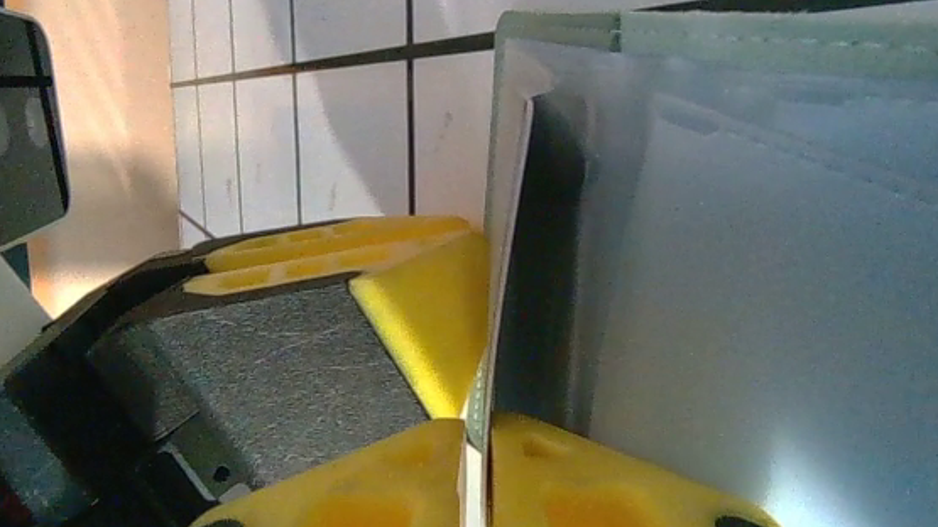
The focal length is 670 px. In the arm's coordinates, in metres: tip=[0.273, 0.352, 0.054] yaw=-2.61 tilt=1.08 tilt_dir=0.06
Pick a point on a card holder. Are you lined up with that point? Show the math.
Card holder: pixel (800, 301)
Going straight down, the gripper lands at: (652, 403)
Gap right in the image ~ 0.026 m
Gap up in the image ~ 0.021 m
Image right, in the arm's axes = (cos(yaw), sin(yaw)) = (cos(-2.61), sin(-2.61)) = (-0.862, -0.507)
Image up, in the arm's axes = (-sin(yaw), cos(yaw)) = (0.507, -0.862)
Move = gap right * image right + gap up * image up = 0.026 * (-0.862, -0.507) + 0.021 * (0.507, -0.862) = (-0.012, -0.031) m
New position = tip + move = (0.273, 0.352) + (-0.012, -0.031) = (0.261, 0.321) m
Length of the move = sqrt((-0.012)**2 + (-0.031)**2) = 0.033 m
Lined up (within 0.02 m)? 0.033 >= 0.02, so no
